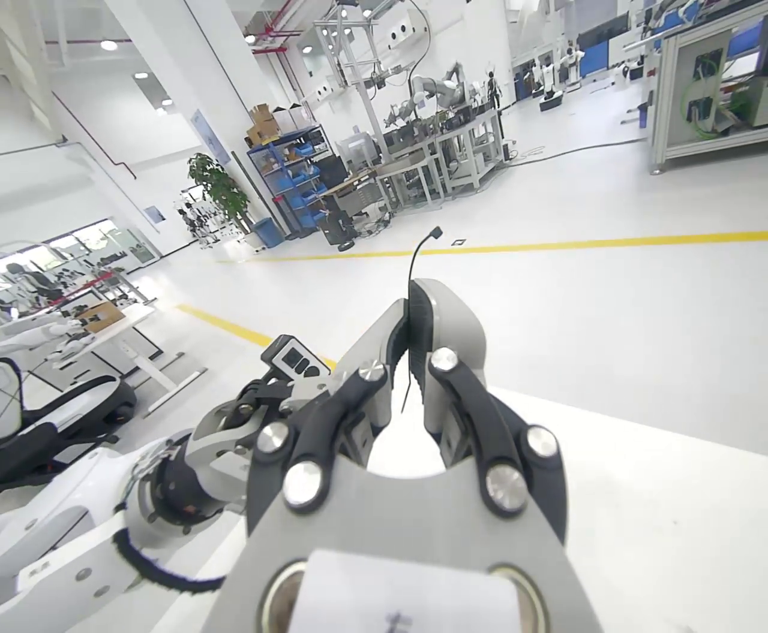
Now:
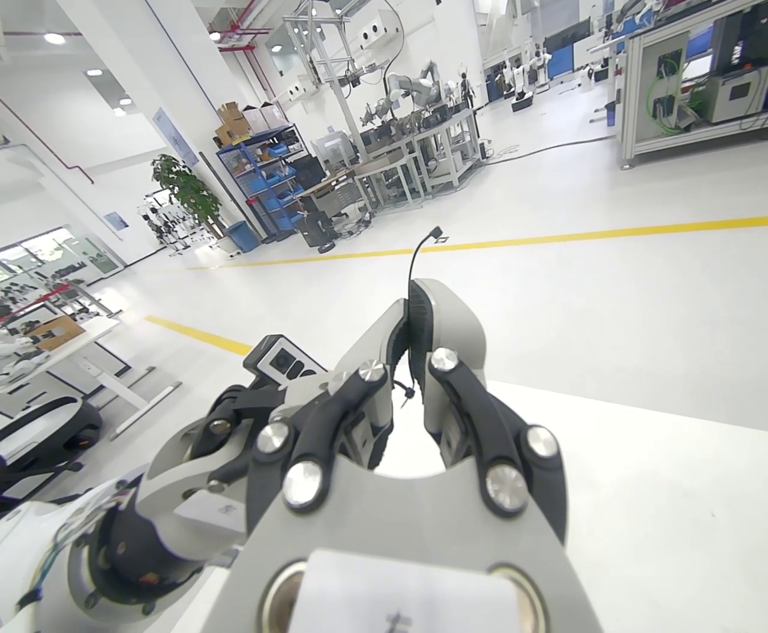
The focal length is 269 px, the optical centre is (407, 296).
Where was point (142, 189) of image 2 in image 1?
[179, 185]
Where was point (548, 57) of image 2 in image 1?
[581, 55]
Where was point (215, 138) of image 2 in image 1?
[246, 138]
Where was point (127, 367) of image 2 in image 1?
[160, 351]
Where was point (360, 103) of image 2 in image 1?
[384, 104]
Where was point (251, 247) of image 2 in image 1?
[275, 243]
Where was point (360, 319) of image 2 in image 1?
[374, 317]
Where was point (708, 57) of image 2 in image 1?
[755, 55]
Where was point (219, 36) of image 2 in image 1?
[254, 38]
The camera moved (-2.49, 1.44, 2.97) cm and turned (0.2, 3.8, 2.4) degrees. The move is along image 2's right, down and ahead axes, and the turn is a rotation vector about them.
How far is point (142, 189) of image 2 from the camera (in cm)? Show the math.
In image 1: (179, 185)
Lens distortion: small
Corrected for the turn = (179, 185) rotated by (-0.2, -3.8, -2.4) degrees = (142, 190)
Parallax in y = 190 - 189 = 1 px, too small to triangulate
Depth ≈ 584.0 cm
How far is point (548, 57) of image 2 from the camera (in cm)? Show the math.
In image 1: (581, 55)
Lens distortion: small
Corrected for the turn = (581, 55) rotated by (-0.2, -3.8, -2.4) degrees = (547, 59)
Parallax in y = 59 - 57 = 2 px, too small to triangulate
Depth ≈ 513.2 cm
